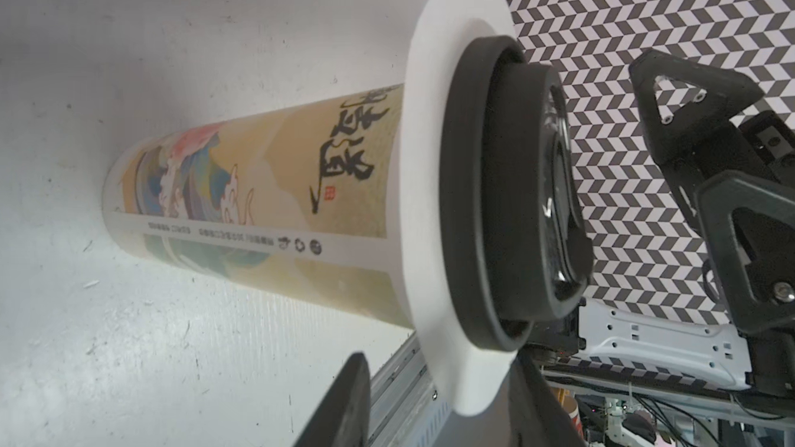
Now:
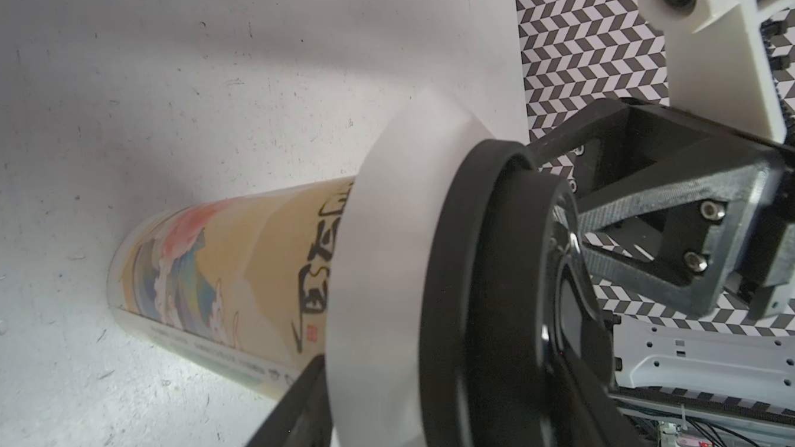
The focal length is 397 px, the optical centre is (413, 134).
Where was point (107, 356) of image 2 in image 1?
[92, 267]
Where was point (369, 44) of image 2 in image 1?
[356, 6]
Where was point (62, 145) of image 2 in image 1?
[56, 52]
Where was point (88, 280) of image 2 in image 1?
[76, 190]
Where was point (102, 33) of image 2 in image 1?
out of view
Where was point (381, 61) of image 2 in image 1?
[367, 25]
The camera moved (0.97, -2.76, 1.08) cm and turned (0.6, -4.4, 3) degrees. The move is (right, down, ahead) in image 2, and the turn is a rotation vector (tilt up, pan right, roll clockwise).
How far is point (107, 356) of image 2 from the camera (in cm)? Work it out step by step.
In image 1: (92, 267)
Lens distortion: small, but non-square pixels can throw off triangulation
Estimated depth ~ 17.6 cm
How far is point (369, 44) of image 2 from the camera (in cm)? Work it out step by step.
In image 1: (356, 6)
Lens distortion: small, but non-square pixels can throw off triangulation
Estimated depth ~ 35.6 cm
